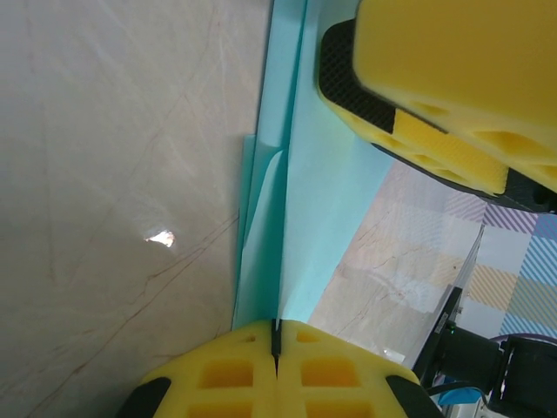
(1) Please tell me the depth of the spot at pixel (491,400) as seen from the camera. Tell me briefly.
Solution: Close to 14.7 inches.
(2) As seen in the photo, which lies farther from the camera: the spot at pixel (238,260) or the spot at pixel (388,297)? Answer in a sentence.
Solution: The spot at pixel (388,297) is more distant.
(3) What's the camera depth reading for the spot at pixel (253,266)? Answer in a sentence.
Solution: It's 3.3 inches away.
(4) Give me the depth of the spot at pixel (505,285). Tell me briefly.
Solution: Maybe 26.1 inches.
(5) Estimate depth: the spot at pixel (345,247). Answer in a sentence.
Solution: It's 4.9 inches away.
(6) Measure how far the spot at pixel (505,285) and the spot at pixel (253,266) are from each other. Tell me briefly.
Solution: About 29.7 inches apart.
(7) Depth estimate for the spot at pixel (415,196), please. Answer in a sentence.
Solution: The camera is 7.5 inches from the spot at pixel (415,196).
